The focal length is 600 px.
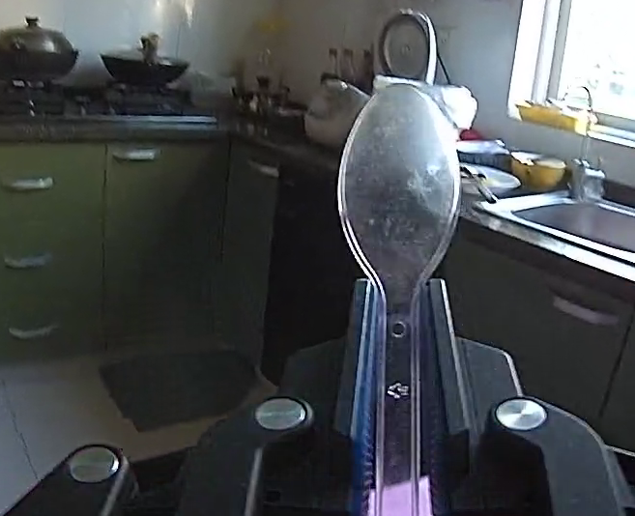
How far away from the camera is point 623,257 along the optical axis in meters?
0.903

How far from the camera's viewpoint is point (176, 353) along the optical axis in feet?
6.393

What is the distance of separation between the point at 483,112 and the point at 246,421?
173.2 centimetres

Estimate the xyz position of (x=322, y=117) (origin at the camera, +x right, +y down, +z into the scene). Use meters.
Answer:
(0.010, -0.376, 1.569)

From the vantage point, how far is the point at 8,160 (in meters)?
1.406

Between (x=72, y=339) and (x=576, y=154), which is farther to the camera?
(x=72, y=339)

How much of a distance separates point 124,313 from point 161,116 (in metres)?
0.613

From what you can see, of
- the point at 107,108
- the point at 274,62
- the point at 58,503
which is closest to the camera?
the point at 58,503

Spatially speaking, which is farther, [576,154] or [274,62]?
[274,62]

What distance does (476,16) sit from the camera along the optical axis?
5.407ft

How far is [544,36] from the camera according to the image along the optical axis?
1570 millimetres

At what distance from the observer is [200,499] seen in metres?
0.070

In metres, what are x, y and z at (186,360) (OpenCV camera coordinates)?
(-0.433, 0.345, 1.909)

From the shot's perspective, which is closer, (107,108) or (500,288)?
(500,288)

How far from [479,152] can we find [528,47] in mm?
440

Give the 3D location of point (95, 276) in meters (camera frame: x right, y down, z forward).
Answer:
(-0.658, 0.073, 1.680)

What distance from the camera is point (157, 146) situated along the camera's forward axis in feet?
5.392

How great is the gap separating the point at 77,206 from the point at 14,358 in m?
0.521

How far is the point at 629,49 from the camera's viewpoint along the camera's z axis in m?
1.391

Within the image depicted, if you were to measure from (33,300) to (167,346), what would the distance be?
500 mm

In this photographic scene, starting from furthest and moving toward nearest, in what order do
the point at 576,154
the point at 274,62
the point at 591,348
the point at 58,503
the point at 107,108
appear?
the point at 274,62 > the point at 107,108 > the point at 576,154 > the point at 591,348 > the point at 58,503

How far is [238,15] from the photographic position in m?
2.217

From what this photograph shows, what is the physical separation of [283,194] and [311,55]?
31.89 inches
